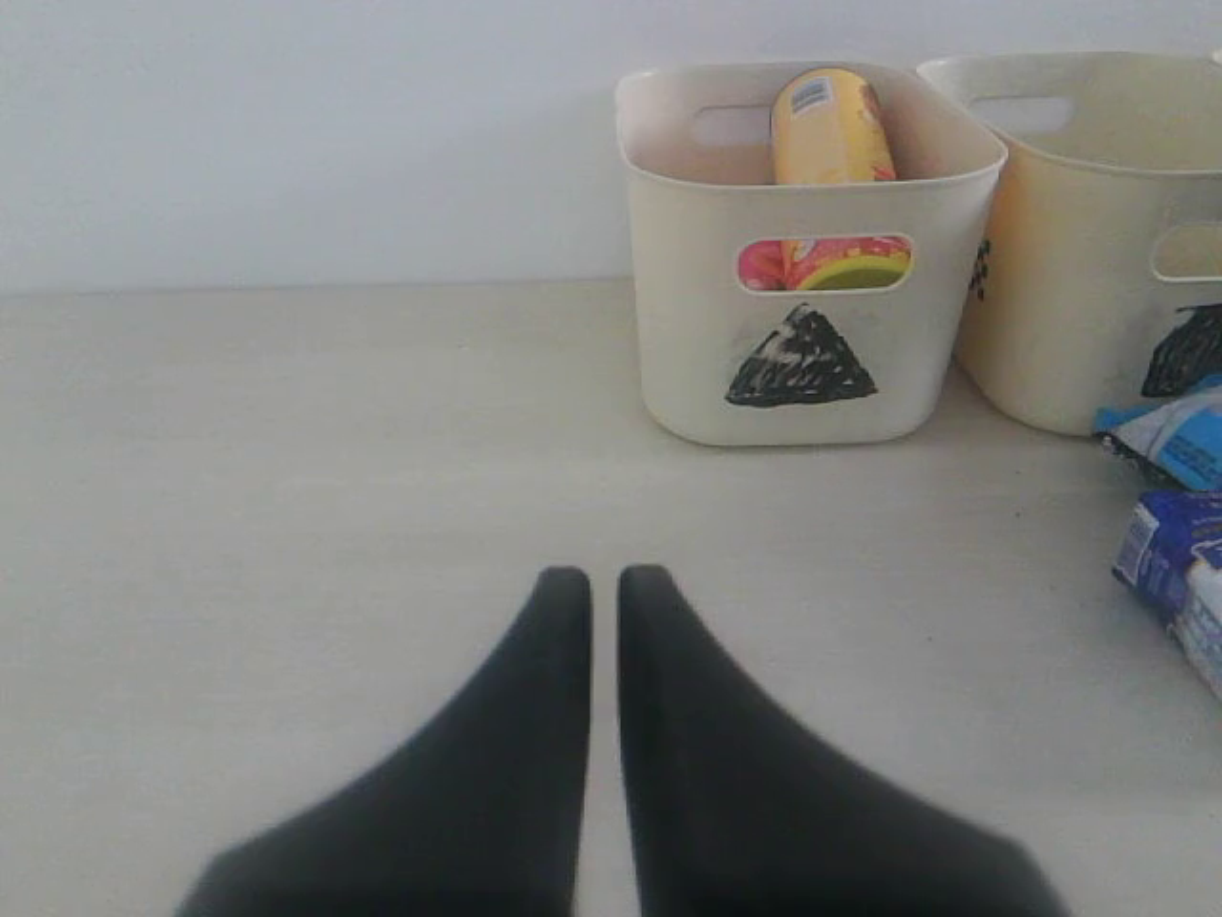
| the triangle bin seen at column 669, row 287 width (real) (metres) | 0.159 |
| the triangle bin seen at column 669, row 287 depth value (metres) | 0.446 |
